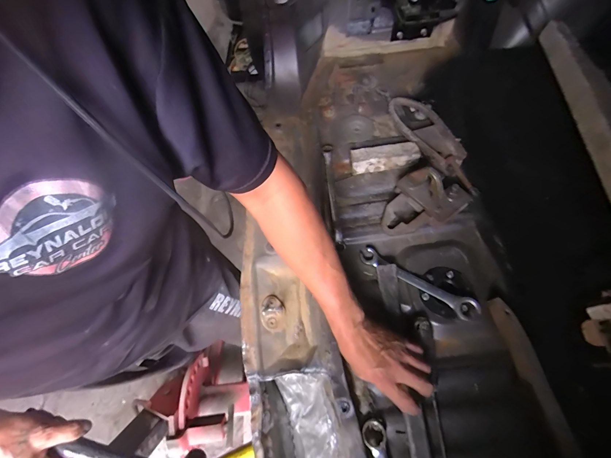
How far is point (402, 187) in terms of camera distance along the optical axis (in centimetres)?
56.8

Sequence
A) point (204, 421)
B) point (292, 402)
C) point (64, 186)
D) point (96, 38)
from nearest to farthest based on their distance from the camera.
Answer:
point (96, 38), point (64, 186), point (292, 402), point (204, 421)

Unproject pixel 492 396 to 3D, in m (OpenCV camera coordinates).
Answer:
(0.283, 0.255, 0.436)

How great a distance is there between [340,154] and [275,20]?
32.3 cm

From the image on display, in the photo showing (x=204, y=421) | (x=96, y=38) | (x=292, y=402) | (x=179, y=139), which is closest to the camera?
(x=96, y=38)

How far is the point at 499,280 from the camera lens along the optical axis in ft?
1.650

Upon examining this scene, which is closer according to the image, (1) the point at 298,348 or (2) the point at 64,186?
(2) the point at 64,186

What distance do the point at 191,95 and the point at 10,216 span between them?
0.141m

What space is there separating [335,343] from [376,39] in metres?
0.778

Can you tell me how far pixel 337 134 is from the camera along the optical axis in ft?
2.310

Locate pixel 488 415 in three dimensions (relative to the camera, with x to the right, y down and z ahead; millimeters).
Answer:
(274, 279, 431)

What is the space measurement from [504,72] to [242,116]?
0.639 m

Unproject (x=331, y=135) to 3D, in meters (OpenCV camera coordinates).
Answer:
(0.064, -0.227, 0.699)

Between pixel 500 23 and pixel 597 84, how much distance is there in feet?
0.853

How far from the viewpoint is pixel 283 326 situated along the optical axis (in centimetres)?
51.4

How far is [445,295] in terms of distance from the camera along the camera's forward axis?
1.600ft

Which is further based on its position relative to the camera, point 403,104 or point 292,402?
point 403,104

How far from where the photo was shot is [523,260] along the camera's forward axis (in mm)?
498

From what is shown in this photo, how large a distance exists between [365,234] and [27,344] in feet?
1.616

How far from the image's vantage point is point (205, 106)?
9.49 inches

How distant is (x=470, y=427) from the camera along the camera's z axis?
431 mm

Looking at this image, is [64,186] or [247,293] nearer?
[64,186]

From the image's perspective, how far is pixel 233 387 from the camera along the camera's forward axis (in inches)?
36.23
